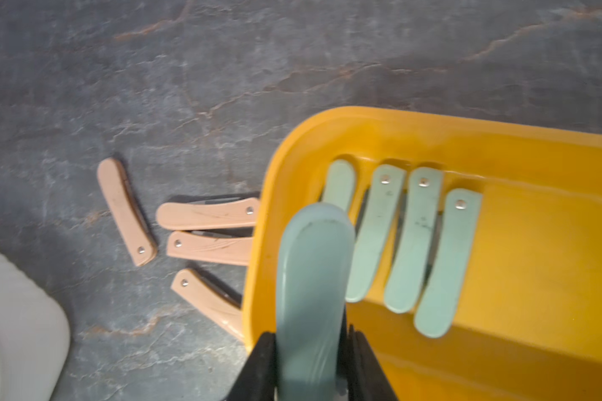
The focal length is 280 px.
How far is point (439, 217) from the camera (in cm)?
19.6
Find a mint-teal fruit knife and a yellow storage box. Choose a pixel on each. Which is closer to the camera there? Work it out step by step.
Mint-teal fruit knife: at (312, 284), depth ≈ 8.9 cm
Yellow storage box: at (558, 152), depth ≈ 14.5 cm
Compare the depths: 8.9 < 14.5
Closer to the camera: mint-teal fruit knife
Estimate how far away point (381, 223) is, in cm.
20.1
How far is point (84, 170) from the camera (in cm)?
27.8
